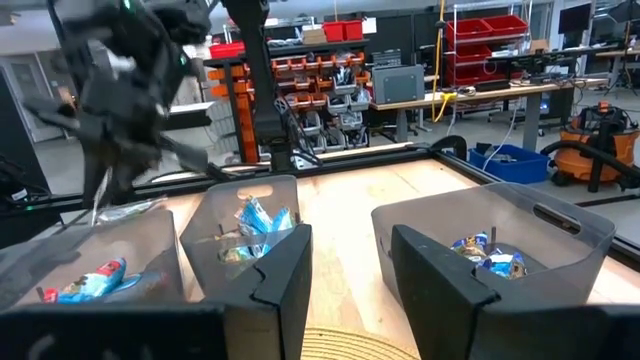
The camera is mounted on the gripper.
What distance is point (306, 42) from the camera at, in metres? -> approx. 2.24m
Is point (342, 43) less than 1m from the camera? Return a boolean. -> false
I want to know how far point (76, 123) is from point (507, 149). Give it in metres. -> approx. 3.05m
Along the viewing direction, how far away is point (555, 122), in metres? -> approx. 3.46m
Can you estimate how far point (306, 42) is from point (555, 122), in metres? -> approx. 2.91m
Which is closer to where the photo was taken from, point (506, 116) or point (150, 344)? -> point (150, 344)
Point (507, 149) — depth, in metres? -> approx. 2.75m
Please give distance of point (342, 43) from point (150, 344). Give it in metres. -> approx. 2.35m
